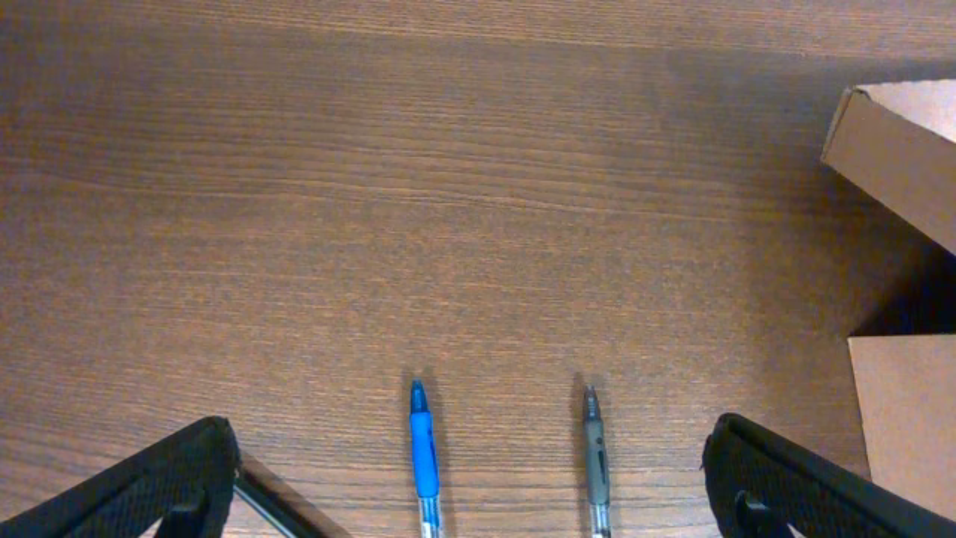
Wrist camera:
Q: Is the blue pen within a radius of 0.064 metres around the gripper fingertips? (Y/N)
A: N
